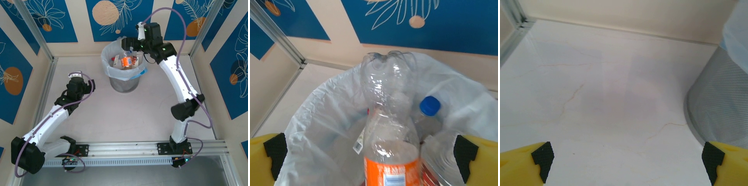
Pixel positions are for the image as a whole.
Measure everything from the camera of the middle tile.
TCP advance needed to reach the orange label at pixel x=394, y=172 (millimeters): 55
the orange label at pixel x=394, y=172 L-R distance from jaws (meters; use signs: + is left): -0.027
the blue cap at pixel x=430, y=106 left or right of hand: right
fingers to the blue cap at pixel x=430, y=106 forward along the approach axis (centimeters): 17.5
